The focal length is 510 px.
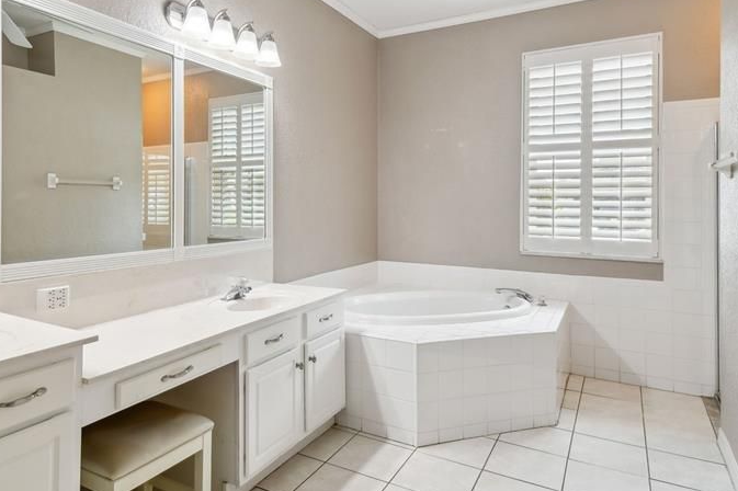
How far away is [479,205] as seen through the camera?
414 centimetres

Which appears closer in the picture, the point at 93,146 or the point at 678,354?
the point at 93,146

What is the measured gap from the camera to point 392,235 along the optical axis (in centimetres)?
449

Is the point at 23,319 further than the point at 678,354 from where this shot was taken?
No

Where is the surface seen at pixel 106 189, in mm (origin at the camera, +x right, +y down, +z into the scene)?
(-1094, -237, 2041)

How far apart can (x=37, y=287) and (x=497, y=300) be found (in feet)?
9.88

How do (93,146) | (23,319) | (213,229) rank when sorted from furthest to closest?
1. (213,229)
2. (93,146)
3. (23,319)

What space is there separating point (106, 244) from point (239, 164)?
919mm

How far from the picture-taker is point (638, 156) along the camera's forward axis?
3.62m

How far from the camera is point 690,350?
11.9 feet

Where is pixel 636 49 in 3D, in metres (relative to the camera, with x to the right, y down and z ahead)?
(1.81, -1.35, 3.59)

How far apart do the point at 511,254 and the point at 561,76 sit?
136 cm

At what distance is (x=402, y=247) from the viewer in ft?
14.6

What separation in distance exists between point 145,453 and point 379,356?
1.43m

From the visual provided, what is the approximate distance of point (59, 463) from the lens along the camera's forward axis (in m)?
1.40

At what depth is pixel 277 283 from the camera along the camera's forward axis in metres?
3.13

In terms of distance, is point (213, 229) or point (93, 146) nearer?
point (93, 146)

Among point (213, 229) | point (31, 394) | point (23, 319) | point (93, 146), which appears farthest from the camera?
point (213, 229)

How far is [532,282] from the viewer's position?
3996mm

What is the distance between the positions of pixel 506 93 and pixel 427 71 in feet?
2.23

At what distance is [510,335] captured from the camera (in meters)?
2.99

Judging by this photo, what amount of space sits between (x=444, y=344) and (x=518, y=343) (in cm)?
45

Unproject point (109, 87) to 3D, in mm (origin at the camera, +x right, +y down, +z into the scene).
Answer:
(-1101, -671, 2040)
